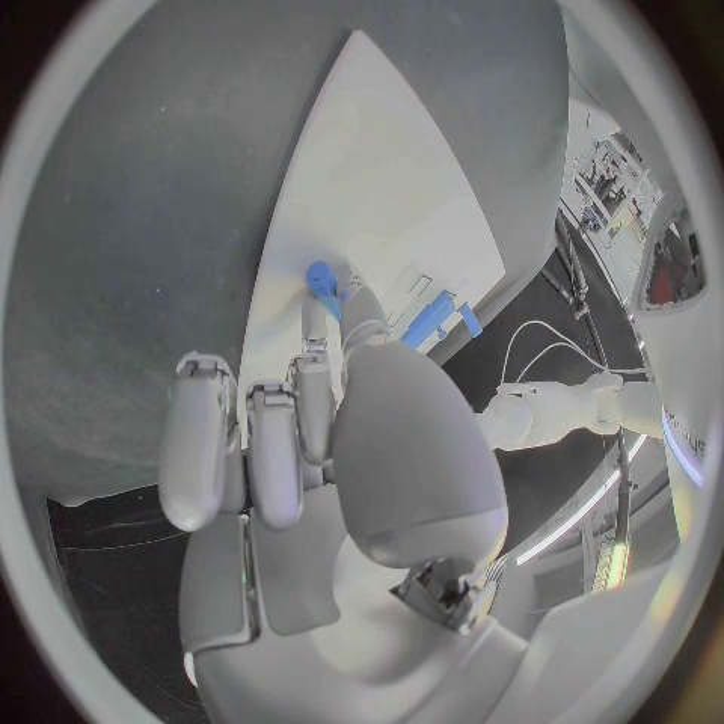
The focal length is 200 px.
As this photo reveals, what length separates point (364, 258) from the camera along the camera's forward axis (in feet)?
0.408

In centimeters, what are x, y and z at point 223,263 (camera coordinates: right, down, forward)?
(-6.3, -3.8, 8.2)

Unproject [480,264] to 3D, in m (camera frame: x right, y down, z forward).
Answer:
(0.157, -0.097, 0.217)

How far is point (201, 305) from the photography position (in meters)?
0.090

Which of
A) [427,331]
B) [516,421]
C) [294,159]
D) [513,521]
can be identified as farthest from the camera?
[513,521]

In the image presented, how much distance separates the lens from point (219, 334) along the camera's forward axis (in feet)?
0.369

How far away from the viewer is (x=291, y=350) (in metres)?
0.161

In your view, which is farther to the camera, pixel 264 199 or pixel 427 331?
pixel 427 331

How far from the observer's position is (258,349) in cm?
13.9

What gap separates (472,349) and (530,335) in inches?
9.24

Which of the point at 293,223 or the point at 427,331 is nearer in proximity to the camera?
the point at 293,223

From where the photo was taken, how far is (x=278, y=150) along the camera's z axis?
59 mm

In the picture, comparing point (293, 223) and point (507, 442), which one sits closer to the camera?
point (293, 223)

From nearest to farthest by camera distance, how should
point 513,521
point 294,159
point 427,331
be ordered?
point 294,159 < point 427,331 < point 513,521

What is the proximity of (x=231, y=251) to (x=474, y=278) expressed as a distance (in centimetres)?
27.2

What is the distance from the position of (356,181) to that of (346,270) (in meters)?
0.045

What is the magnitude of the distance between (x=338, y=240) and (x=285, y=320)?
2.19 inches

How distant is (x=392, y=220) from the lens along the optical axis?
0.363 feet

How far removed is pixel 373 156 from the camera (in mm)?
75

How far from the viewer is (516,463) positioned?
29.46 inches

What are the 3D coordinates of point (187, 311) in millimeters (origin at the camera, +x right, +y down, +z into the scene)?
(-90, -21, 87)

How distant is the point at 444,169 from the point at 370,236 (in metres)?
0.058

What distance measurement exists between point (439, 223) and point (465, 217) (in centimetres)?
3.1
